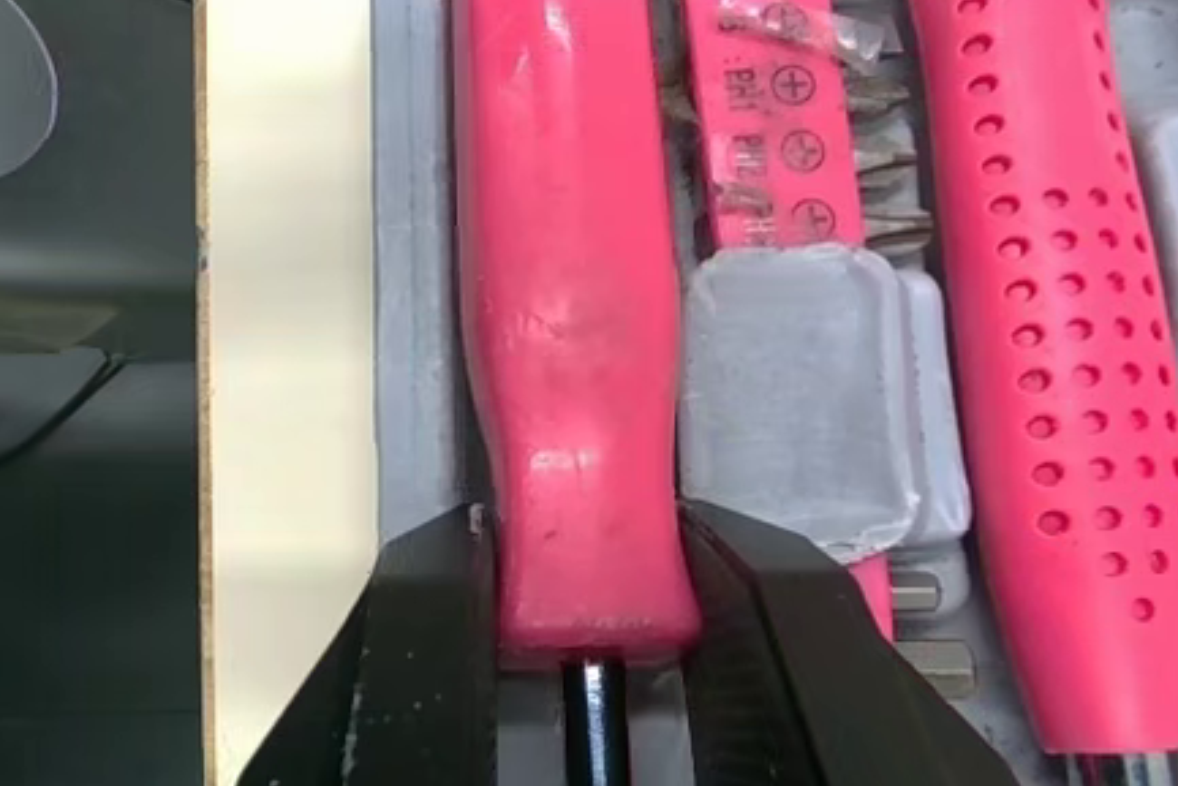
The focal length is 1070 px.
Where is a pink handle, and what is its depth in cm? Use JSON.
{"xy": [1073, 403], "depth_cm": 10.1}
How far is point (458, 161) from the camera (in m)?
0.105
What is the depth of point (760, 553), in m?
0.086
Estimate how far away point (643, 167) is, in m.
0.099
